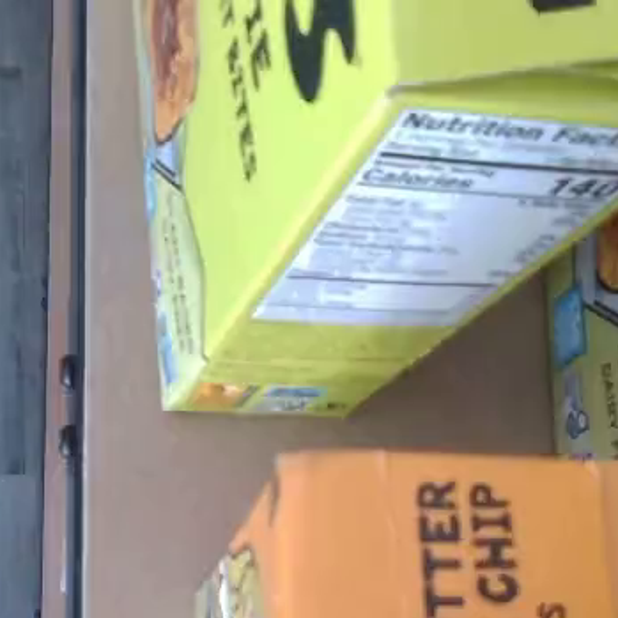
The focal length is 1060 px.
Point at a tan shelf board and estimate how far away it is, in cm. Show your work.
Pixel: (124, 533)
Endpoints: (85, 424), (551, 427)
Span in the image = √((551 - 85)² + (427 - 424)²) = 466 px
Real span ≈ 12.6 cm
Distance from the camera = focal length × real span / span in the image = 1060 × 12.6 / 466 = 28.7 cm
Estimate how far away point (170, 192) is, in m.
0.243
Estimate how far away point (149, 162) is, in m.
0.267
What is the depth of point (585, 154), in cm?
14.6
